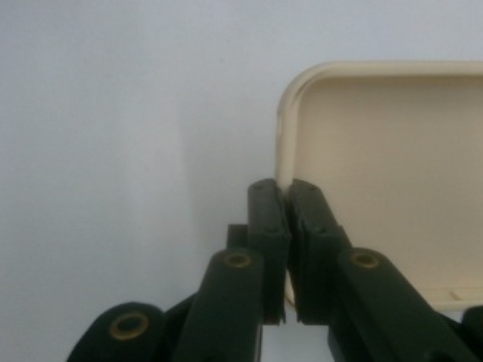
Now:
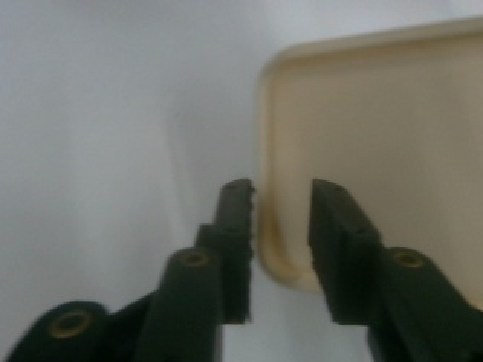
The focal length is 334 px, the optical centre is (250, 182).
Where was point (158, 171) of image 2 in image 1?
[201, 112]
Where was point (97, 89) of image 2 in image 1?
[150, 38]
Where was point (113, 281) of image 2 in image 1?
[160, 204]
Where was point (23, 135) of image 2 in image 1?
[87, 75]
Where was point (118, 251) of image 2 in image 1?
[164, 178]
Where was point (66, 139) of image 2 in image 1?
[123, 80]
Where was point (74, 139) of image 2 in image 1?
[129, 81]
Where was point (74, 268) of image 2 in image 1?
[126, 189]
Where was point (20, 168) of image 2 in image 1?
[84, 103]
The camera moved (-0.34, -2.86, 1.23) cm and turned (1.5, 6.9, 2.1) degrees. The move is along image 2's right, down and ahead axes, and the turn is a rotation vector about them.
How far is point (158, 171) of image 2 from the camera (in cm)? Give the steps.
In image 1: (201, 112)
Lens distortion: small
With the camera's turn undone = (201, 112) rotated by (-1.5, -6.9, -2.1) degrees = (157, 122)
Disparity in y = 122 - 171 = -49 px
Pixels from centre = 122 - 182 = -60 px
Depth = (focal length * move down - pixels from centre * move ahead) / disparity = (334 * (-2.86) - (-60) * 1.23) / (-49) = (-955.24 - (-73.8)) / (-49) = -881.44 / (-49) = 18.0 cm
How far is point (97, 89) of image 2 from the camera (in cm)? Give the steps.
In image 1: (150, 38)
Lens distortion: small
With the camera's turn undone = (150, 38) rotated by (-1.5, -6.9, -2.1) degrees = (100, 47)
Disparity in y = 47 - 89 = -42 px
Pixels from centre = 47 - 182 = -135 px
Depth = (focal length * move down - pixels from centre * move ahead) / disparity = (334 * (-2.86) - (-135) * 1.23) / (-42) = (-955.24 - (-166.05)) / (-42) = -789.19 / (-42) = 18.8 cm
